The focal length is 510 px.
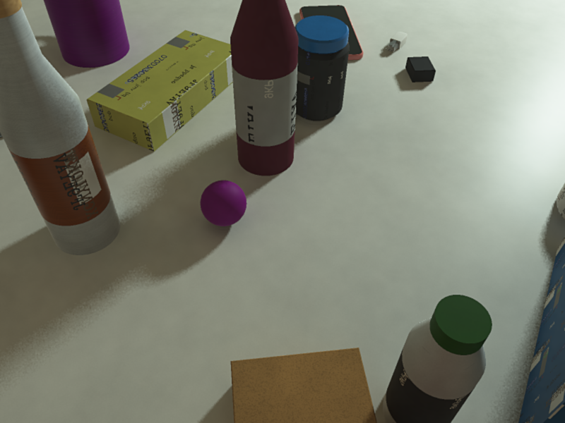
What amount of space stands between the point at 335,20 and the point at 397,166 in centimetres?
17.1

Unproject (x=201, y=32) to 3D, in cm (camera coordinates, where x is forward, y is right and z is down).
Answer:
(73.1, -11.5, -25.5)

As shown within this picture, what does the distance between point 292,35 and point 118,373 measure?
1.005 ft

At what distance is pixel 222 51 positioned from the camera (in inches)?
24.58

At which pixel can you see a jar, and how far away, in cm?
[321, 67], 53.8 cm

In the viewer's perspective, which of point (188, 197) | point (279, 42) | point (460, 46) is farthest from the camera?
point (460, 46)

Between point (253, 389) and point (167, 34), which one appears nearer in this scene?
point (253, 389)

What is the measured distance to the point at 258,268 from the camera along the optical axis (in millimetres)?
452

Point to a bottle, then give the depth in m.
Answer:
(439, 363), 0.284 m

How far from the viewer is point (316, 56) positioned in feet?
1.746

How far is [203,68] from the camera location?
1.966 feet

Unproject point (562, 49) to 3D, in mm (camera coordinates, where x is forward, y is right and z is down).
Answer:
(713, 388, -225)

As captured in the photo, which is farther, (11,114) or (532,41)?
(532,41)

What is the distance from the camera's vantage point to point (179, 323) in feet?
1.360

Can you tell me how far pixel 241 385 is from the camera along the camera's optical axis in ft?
1.120

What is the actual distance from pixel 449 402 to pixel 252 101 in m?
0.297

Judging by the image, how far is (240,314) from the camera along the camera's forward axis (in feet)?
1.380

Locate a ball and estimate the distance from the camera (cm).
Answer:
(223,203), 45.5 cm

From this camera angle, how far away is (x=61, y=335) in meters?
0.406

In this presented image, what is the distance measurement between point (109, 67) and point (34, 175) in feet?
1.062

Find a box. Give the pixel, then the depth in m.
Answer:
(163, 90), 0.568 m
